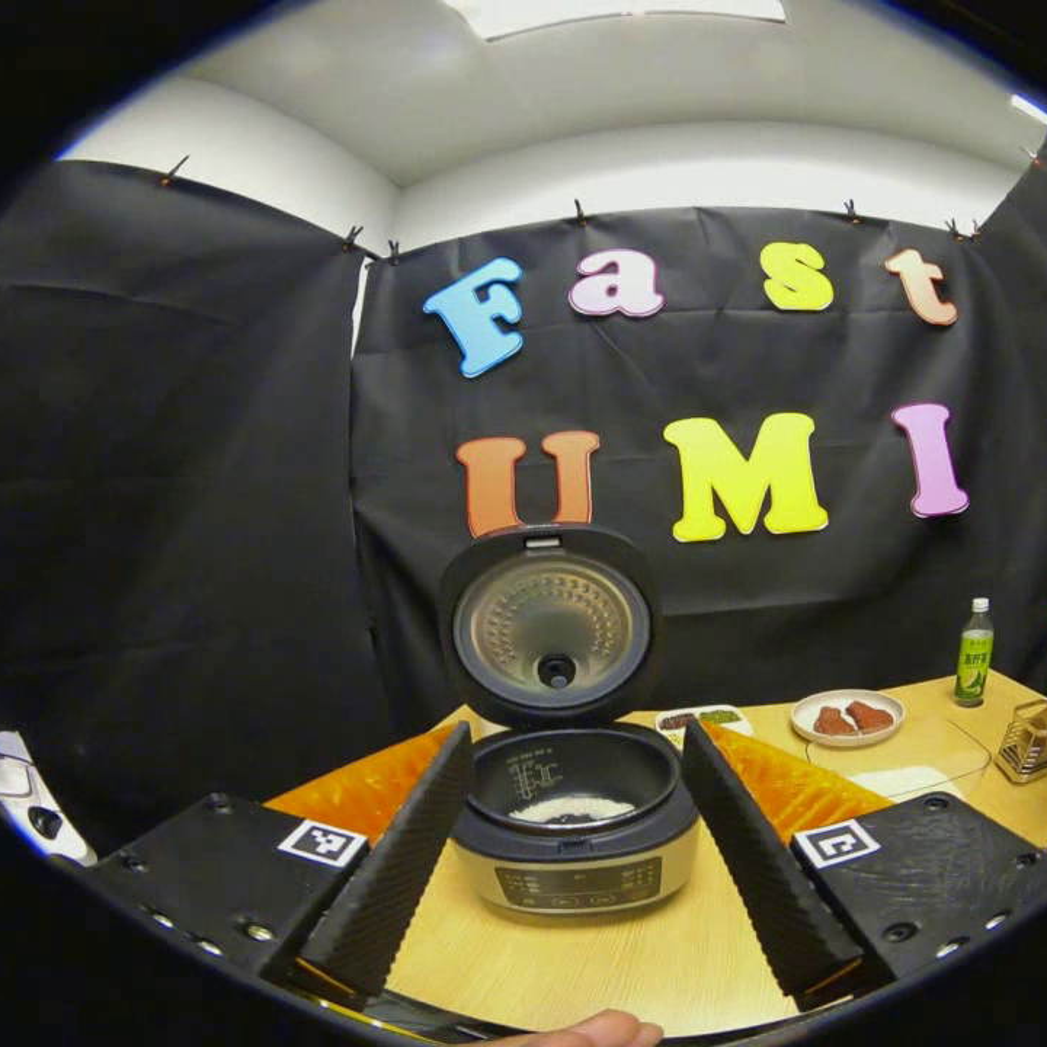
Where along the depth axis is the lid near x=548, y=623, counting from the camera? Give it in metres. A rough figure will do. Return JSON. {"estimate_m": 0.44}
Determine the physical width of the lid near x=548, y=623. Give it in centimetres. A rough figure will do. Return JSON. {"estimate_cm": 21}
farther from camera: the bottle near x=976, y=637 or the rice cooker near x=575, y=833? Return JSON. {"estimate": "bottle"}
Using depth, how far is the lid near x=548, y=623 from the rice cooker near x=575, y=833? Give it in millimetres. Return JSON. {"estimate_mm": 228}
